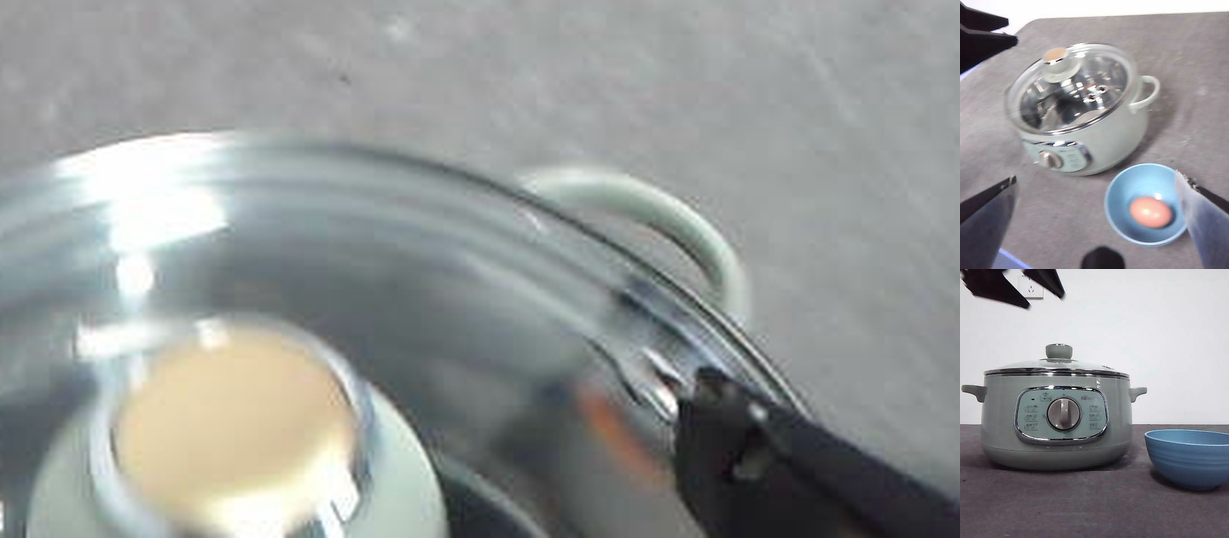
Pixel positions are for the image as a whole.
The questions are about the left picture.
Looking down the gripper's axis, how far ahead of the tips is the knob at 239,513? 5.2 cm
